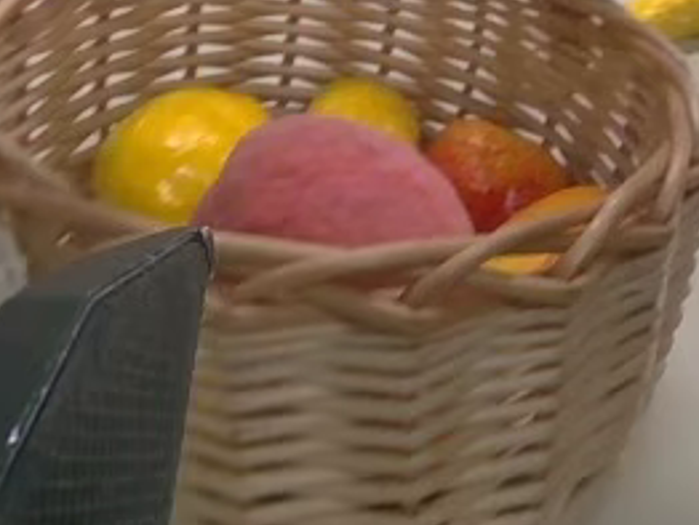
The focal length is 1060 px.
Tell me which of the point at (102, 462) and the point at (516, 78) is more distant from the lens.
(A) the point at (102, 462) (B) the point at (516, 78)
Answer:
B
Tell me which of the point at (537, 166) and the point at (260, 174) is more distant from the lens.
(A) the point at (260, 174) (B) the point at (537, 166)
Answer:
B
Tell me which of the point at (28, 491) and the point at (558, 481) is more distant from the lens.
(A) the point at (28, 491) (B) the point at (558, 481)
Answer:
B
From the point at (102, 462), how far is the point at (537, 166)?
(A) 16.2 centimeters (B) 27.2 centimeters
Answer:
B
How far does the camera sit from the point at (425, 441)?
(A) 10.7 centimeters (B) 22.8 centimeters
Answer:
B
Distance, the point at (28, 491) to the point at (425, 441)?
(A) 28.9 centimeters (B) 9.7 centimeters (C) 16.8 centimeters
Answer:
C
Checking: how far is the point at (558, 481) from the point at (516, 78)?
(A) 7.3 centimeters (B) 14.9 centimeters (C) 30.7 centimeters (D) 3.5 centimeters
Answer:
B
